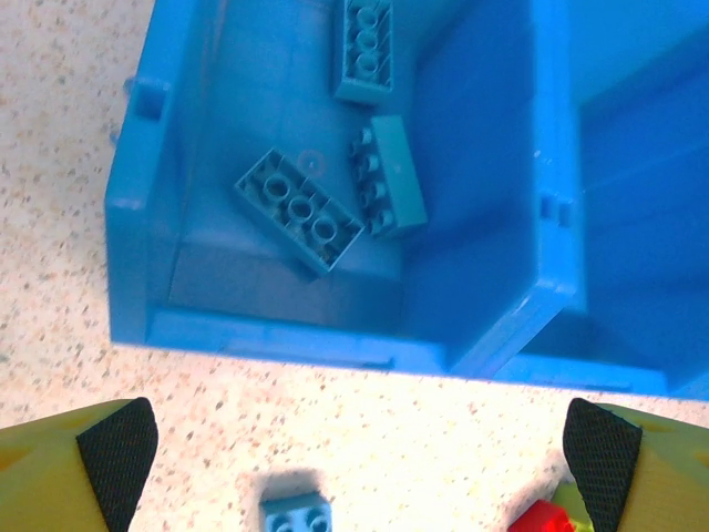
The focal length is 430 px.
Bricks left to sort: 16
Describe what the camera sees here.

Blue plastic bins sit on a pale speckled surface, and one of them holds a few teal toy bricks. More bricks, including a blue one and a red one, are partly visible at the bottom of the picture. The gripper's two yellow fingers with dark ridged pads show at the lower left and right.

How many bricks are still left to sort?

There are 16 bricks left to sort.

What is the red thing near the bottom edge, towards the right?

A red toy brick, partly visible

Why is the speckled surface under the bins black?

The surface isn't black; it's a pale cream colour with small darker specks.

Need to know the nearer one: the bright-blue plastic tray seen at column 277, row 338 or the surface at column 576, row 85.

bright-blue plastic tray seen at column 277, row 338

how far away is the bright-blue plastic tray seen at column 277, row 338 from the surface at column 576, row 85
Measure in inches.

11.8

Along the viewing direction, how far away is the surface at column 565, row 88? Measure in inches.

7.1

